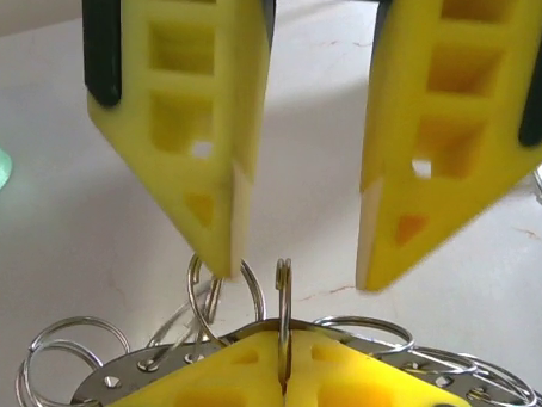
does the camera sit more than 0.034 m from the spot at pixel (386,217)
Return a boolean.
True
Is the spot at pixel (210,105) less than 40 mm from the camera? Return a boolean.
False
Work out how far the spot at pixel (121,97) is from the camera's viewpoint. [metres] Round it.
0.08
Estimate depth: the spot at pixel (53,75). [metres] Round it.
0.51
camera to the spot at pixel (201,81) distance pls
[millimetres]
74
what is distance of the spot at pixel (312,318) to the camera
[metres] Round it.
0.25
